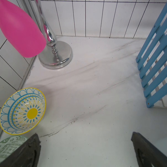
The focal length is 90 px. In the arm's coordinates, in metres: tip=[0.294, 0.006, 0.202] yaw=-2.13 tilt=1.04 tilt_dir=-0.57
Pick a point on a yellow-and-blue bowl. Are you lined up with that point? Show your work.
Yellow-and-blue bowl: at (23, 112)
Where the gripper would land if lowered vertically: (82, 143)
Error right in the picture ≈ -0.188 m
Error up in the picture ≈ 0.080 m
Picture right, in the arm's axes = (cos(yaw), sin(yaw)) = (cos(-2.13), sin(-2.13)) = (-0.531, -0.848)
Picture up, in the arm's axes = (-sin(yaw), cos(yaw)) = (0.848, -0.531)
Move = error right × picture right + error up × picture up = -0.188 × (-0.531, -0.848) + 0.080 × (0.848, -0.531) = (0.168, 0.117) m
Goal = tip + move = (0.294, 0.006) + (0.168, 0.117) = (0.462, 0.123) m
Distance to move = √(0.168² + 0.117²) = 0.205 m
Lined up (within 0.02 m)? 0.205 ≥ 0.02, so no
